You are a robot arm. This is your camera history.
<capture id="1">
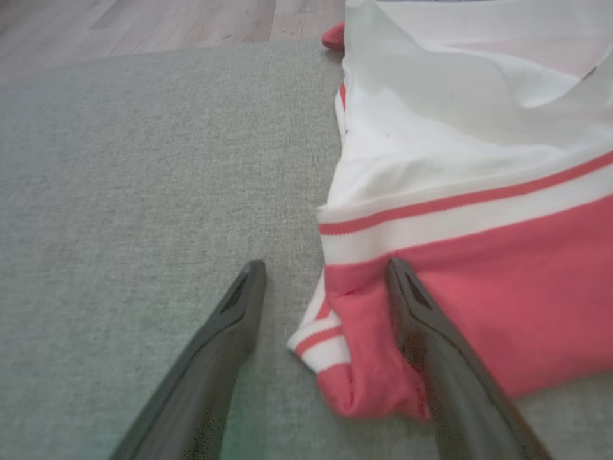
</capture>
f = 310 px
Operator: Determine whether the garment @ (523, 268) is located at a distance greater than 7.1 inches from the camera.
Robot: no
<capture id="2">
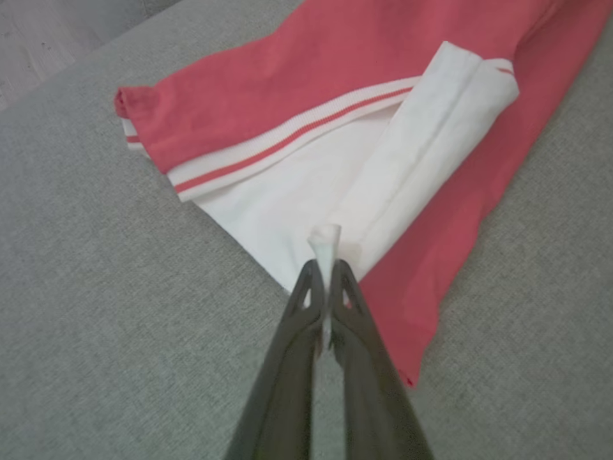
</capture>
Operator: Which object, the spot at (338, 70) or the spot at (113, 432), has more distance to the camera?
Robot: the spot at (338, 70)
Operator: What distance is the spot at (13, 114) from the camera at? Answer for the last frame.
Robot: ~8.6 inches
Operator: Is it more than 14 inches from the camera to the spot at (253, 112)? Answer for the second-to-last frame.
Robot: no
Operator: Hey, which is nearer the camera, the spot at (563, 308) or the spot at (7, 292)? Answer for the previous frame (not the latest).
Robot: the spot at (563, 308)
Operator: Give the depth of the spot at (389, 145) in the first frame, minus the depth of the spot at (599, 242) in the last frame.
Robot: -0.8 inches
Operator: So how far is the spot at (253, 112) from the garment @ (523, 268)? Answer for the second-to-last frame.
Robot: ~5.4 inches
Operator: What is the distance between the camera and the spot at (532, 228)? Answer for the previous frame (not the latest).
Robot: ~3.6 inches
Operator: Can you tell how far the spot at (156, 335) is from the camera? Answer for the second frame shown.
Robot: ~5.5 inches
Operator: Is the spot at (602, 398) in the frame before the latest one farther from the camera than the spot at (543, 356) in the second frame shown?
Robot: no
